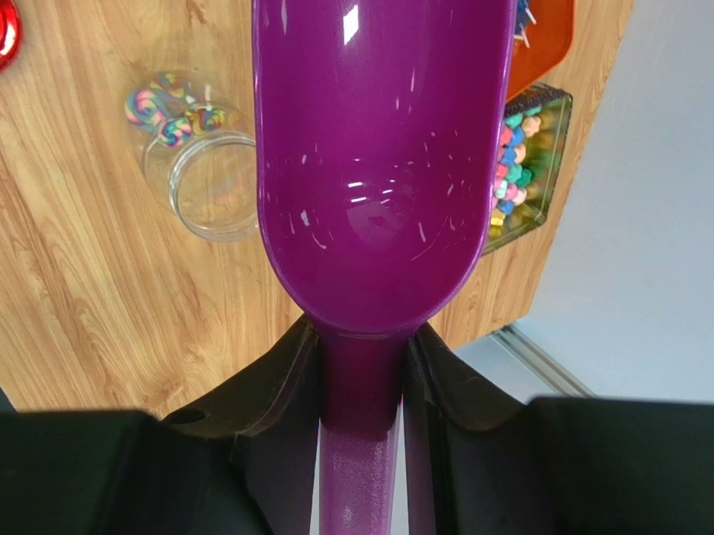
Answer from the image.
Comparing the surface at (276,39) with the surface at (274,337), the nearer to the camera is the surface at (276,39).
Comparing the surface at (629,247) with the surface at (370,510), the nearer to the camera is the surface at (370,510).
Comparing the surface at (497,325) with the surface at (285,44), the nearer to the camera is the surface at (285,44).
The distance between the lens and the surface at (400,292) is 11.7 cm.
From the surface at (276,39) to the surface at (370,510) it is 12.4 cm.
